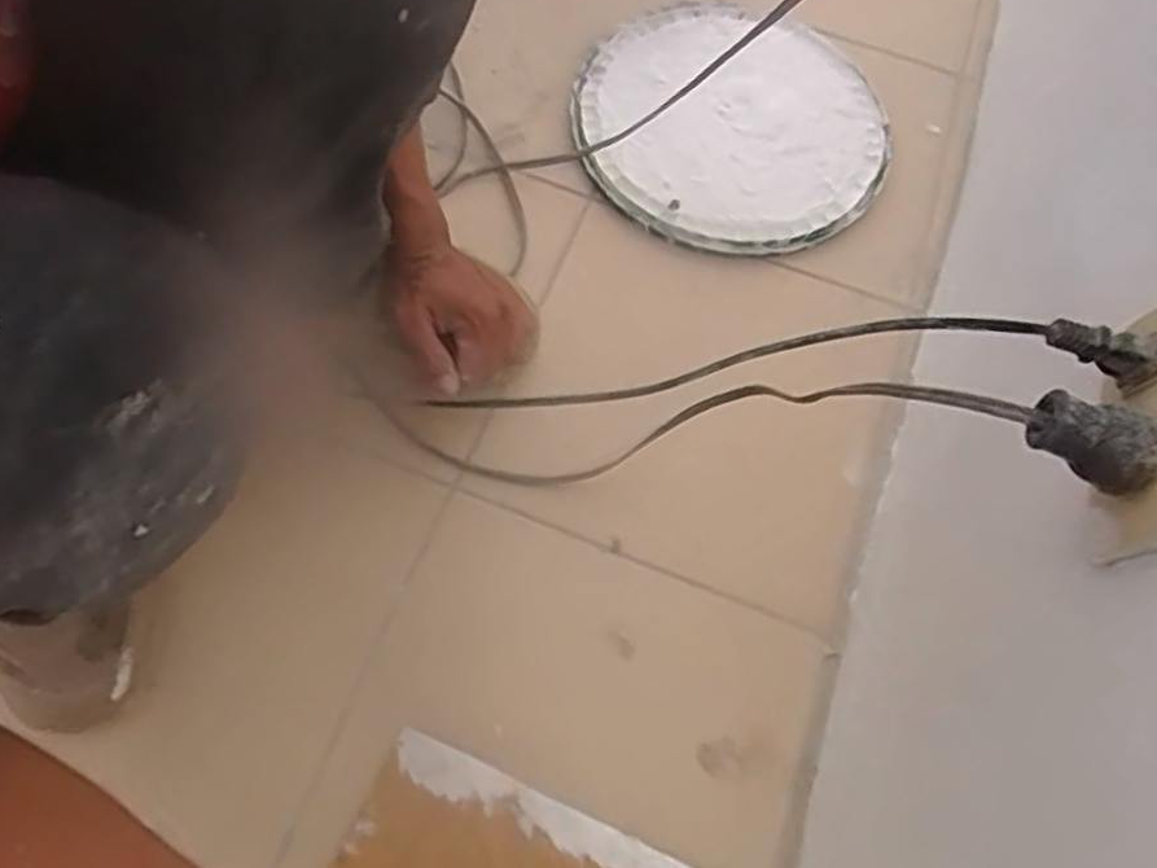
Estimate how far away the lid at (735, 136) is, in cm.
81.5
